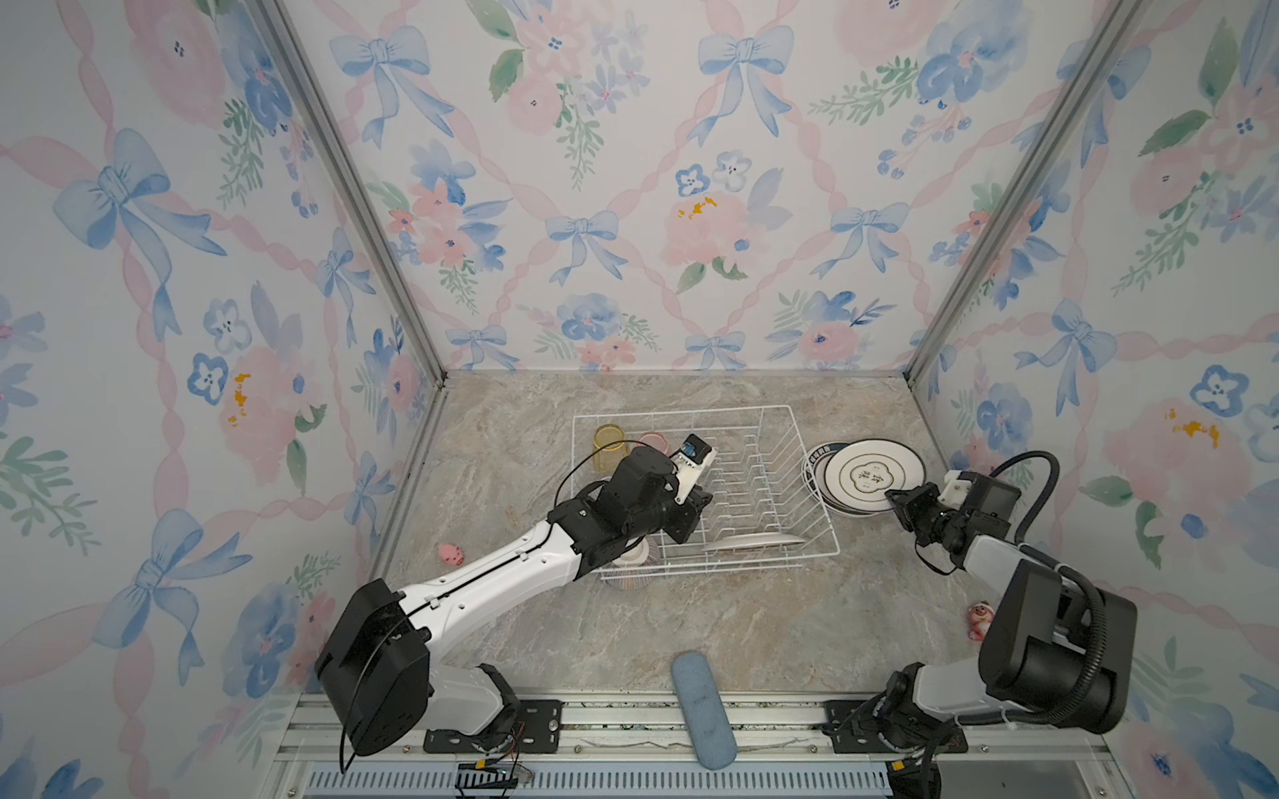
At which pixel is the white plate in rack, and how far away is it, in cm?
(749, 538), 82.1 cm
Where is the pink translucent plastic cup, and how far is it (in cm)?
(653, 439), 96.8 cm
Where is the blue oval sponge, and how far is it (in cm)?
(697, 690), 76.3 cm
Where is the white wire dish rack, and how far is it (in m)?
(770, 504), 0.980 m
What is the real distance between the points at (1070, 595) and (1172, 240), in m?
0.520
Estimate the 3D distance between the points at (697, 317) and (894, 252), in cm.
42.6
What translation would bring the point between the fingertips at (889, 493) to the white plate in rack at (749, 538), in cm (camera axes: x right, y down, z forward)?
-28.4, 6.1, -10.7
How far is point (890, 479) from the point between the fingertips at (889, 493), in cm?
2.9
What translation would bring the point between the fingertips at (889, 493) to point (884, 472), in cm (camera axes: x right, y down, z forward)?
0.5, -3.6, 3.1
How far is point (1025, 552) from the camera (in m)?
0.607
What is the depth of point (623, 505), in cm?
59.3
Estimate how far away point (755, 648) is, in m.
0.830
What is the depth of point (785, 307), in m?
1.125
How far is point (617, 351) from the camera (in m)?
1.218
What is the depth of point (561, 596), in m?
0.885
